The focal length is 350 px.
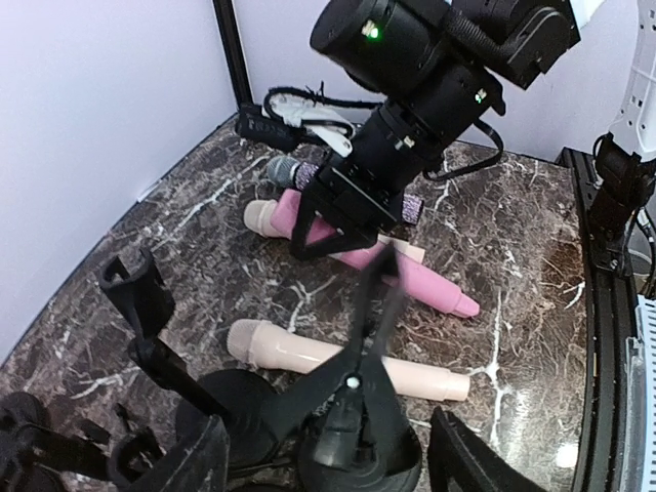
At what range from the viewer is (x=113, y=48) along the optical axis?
1.480ft

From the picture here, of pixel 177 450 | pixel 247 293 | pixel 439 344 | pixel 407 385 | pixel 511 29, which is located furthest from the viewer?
pixel 247 293

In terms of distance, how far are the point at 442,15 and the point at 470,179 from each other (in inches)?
15.16

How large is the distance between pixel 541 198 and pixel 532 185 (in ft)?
0.109

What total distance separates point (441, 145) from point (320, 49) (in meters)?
0.104

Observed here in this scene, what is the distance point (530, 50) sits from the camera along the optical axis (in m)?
0.156

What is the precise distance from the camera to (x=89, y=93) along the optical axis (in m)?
0.443

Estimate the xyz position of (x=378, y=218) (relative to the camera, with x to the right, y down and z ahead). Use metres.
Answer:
(0.041, -0.020, 0.243)

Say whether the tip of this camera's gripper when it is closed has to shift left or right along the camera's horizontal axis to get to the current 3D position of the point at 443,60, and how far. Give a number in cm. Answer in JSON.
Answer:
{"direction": "right", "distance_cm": 7.3}

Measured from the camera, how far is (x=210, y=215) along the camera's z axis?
0.516 meters

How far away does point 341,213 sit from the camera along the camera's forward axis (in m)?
0.252

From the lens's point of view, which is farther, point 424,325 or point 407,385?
point 424,325

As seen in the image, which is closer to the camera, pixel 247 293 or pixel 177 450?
pixel 177 450

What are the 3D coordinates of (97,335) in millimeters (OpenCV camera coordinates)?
(-288, 115, 387)

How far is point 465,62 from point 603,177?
0.329 metres

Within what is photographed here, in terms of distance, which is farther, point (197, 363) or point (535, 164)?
point (535, 164)

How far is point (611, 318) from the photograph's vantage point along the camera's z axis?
31.7 centimetres

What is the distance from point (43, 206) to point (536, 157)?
2.910 feet

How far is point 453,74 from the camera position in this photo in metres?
0.188

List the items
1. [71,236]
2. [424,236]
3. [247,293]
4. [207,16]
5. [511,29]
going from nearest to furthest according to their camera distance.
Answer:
[511,29], [247,293], [424,236], [71,236], [207,16]

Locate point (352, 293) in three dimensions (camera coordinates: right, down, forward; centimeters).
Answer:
(3.7, 5.2, 39.6)

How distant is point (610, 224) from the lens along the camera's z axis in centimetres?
37.6

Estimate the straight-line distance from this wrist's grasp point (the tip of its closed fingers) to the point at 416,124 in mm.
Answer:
193

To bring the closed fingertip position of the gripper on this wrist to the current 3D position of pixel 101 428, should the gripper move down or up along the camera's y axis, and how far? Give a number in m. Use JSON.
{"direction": "down", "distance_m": 0.057}

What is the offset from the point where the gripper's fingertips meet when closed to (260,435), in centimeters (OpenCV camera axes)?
(-5.5, 11.4, 18.9)

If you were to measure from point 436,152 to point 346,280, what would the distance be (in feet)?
0.704

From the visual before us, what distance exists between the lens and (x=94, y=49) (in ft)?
1.379
